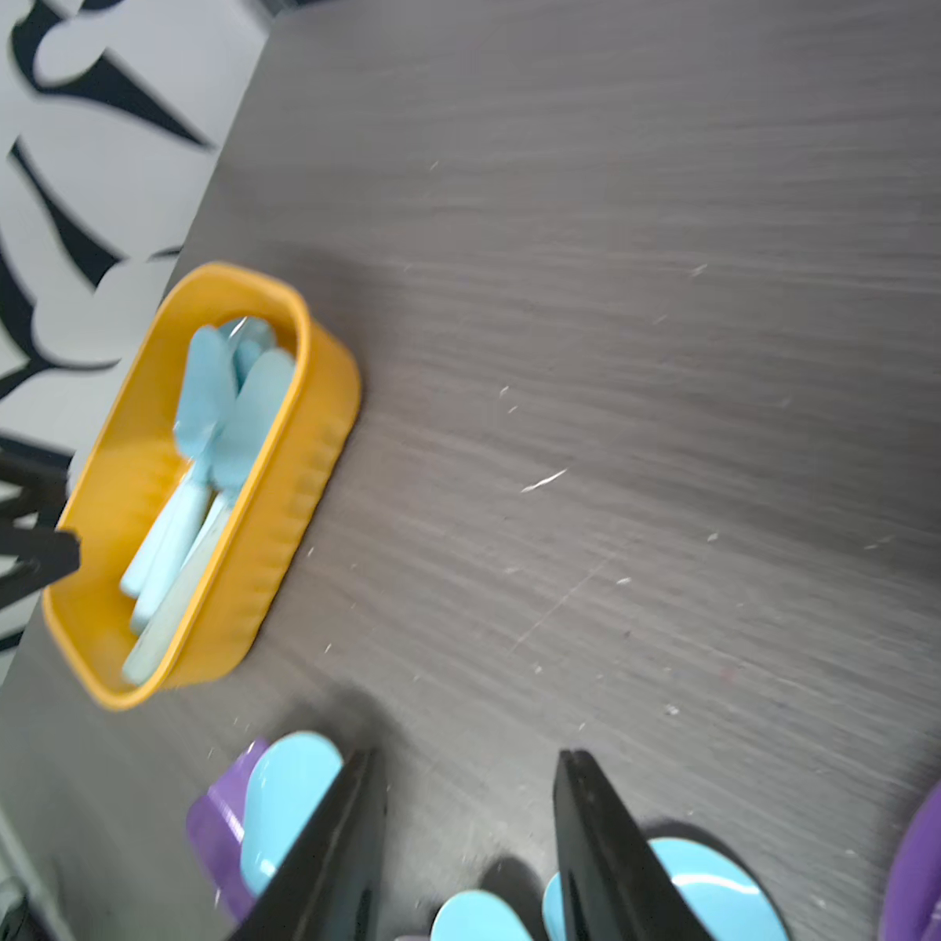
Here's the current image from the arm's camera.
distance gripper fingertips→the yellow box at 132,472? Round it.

I estimate 15 in.

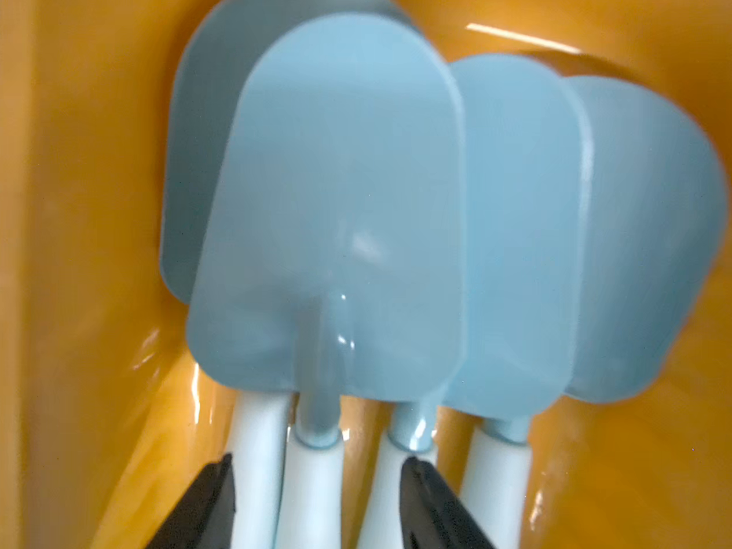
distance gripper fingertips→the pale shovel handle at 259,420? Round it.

I estimate 1 in.

